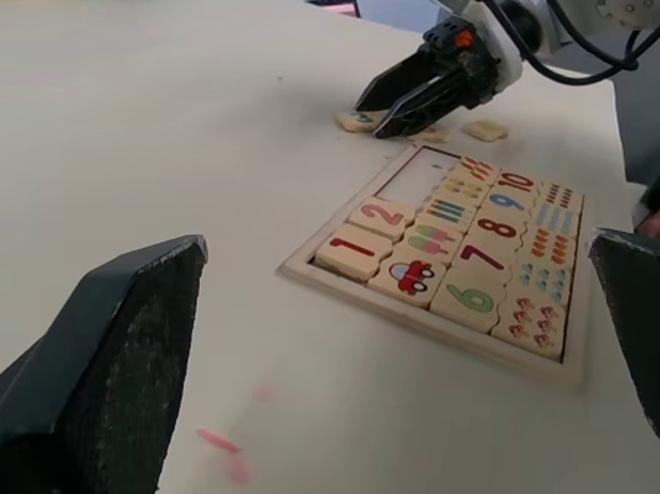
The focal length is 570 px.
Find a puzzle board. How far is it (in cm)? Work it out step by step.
Location: (459, 247)
Edge pixels: (349, 202), (588, 295)
Size in the image = sqrt((588 - 349)**2 + (295 - 202)**2) = 256 px
Actual size ~ 13.0 cm
Depth = focal length * actual size / size in the image = 570 * 13.0 / 256 = 28.9 cm
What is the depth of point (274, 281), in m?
0.245
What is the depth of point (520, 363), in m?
0.226
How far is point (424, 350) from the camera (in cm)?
22.4
